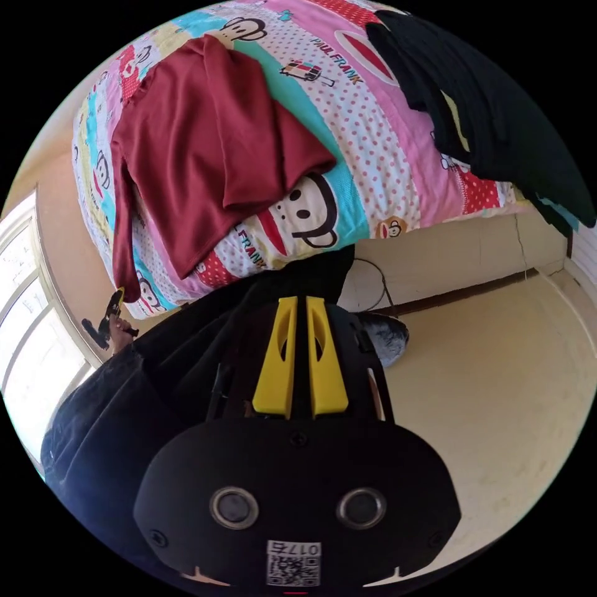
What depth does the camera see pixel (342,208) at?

Maybe 278 mm.

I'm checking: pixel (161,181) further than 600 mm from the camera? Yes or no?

No

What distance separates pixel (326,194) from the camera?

Around 269 mm.

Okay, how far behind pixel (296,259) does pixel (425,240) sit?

403 mm farther.

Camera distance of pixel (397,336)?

Estimated at 590 mm.

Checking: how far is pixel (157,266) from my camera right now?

I'd estimate 450 mm.

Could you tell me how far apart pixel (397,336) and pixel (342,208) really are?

Somewhere around 523 mm.

